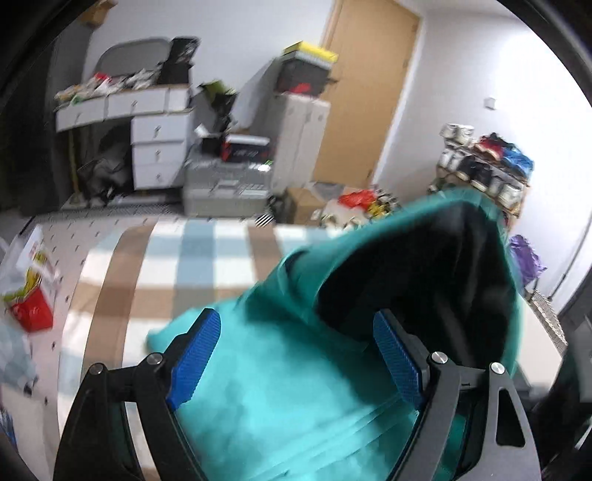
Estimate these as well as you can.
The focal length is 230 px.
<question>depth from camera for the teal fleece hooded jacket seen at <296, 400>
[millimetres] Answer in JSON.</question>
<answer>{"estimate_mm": 163}</answer>
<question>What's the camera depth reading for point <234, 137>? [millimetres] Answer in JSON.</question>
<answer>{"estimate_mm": 889}</answer>
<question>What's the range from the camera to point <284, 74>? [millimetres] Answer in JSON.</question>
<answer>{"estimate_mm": 1018}</answer>
